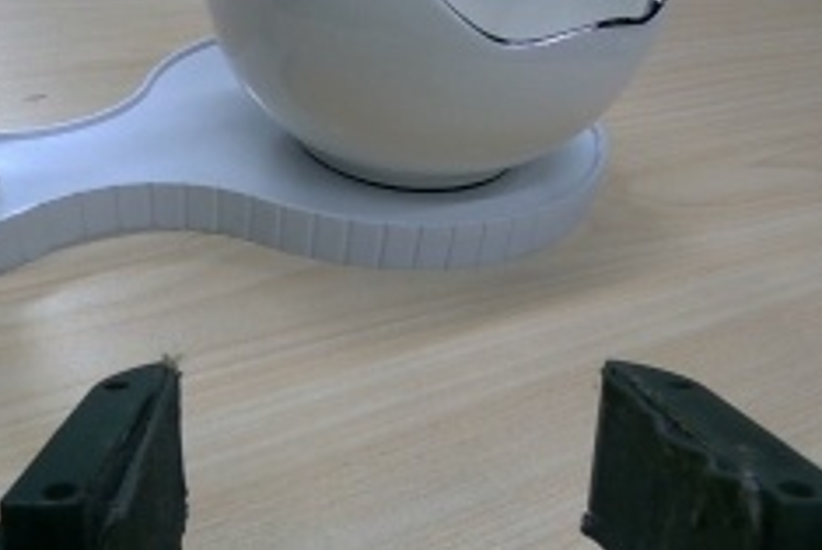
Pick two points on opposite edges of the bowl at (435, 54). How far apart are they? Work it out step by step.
True span ≈ 11.0 cm
Edges: (232, 64), (638, 64)
Span in the image = 638 − 232 = 406 px
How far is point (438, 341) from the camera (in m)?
0.201
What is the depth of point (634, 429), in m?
0.092
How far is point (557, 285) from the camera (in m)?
0.226
